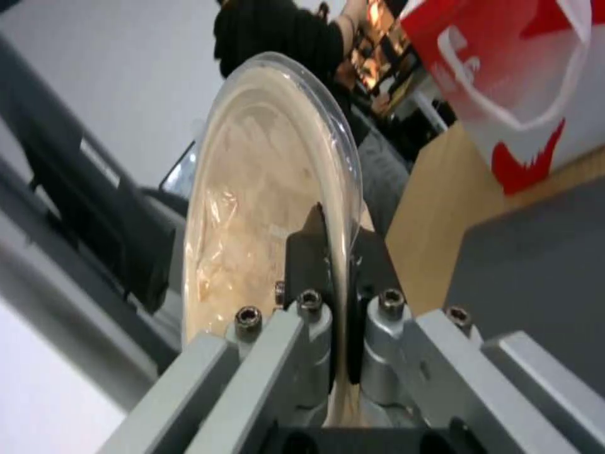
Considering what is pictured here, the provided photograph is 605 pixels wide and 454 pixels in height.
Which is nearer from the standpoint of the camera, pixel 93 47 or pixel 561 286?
pixel 561 286

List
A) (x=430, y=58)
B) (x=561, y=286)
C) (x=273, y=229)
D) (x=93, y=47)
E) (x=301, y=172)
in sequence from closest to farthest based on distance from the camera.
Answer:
(x=301, y=172) < (x=273, y=229) < (x=561, y=286) < (x=430, y=58) < (x=93, y=47)

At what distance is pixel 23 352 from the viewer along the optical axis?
0.475 meters

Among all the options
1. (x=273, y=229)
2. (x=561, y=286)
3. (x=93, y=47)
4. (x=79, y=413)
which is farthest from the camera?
(x=93, y=47)

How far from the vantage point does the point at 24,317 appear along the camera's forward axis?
0.493 meters

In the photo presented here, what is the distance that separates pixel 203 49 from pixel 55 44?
1.152 meters

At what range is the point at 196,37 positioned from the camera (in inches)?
109.84

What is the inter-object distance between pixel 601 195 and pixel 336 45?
0.794m

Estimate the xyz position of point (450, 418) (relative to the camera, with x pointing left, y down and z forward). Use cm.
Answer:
(-3.5, 3.3, 7.1)

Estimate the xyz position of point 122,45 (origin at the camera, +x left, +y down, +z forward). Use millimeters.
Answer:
(1537, -1181, 2595)

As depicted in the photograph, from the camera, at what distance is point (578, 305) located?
0.324 metres

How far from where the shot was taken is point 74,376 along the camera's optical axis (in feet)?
1.628

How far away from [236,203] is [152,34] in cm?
306.8

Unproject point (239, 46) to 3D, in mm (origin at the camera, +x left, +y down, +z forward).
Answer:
(206, -448, 999)

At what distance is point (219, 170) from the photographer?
0.201m

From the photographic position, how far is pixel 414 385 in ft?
0.276

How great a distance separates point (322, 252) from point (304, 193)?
0.055 m

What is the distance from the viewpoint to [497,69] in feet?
1.246

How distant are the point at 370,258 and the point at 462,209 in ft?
1.843

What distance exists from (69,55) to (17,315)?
2.708m

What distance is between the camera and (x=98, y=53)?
8.284 ft

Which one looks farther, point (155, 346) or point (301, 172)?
point (155, 346)

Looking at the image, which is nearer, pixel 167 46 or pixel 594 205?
pixel 594 205
